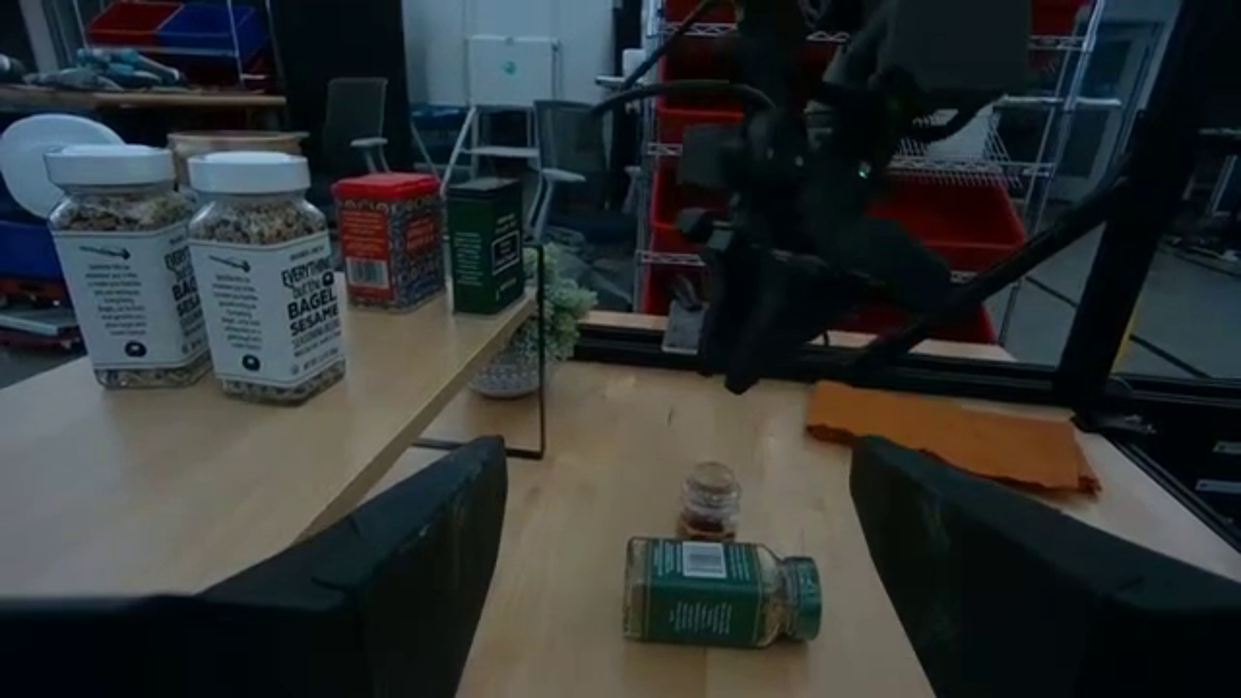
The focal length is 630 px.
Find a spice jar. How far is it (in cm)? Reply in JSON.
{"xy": [119, 220], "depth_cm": 26.7}
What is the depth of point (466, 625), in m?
0.09
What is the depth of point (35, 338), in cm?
260.6
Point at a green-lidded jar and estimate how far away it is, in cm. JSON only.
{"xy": [718, 594], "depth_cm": 33.3}
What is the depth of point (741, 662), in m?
0.34
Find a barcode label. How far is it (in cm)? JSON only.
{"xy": [700, 553], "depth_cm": 35.5}
